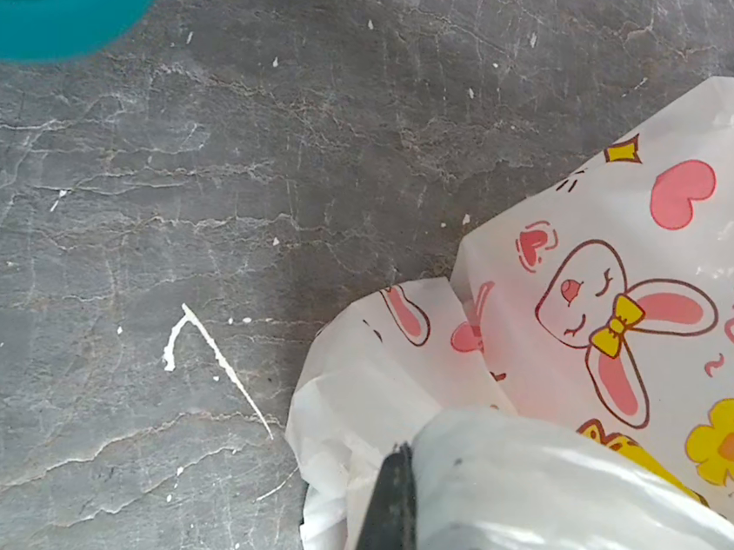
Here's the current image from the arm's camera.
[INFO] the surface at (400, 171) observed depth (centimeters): 30.8
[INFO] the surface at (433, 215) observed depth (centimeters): 32.0
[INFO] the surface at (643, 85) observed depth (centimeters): 40.4
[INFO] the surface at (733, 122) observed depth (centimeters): 17.5
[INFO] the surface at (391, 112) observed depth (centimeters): 30.4
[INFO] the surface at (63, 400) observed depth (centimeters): 24.4
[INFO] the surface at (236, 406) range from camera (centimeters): 27.5
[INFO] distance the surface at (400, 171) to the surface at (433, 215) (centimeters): 3.0
